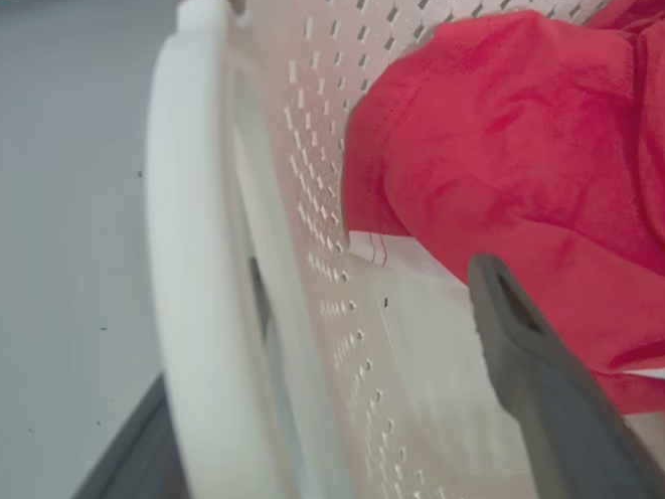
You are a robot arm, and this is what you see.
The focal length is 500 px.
Estimate the distance from the camera to the spot at x=508, y=120. Give it in centimeters. Digits only. Answer: 18.0
The spot at x=5, y=433 is it farther from camera than the spot at x=542, y=149? (yes/no) Answer: Yes.
Verify: the spot at x=29, y=234 has smaller depth from the camera than the spot at x=445, y=155. (yes/no) Answer: No.
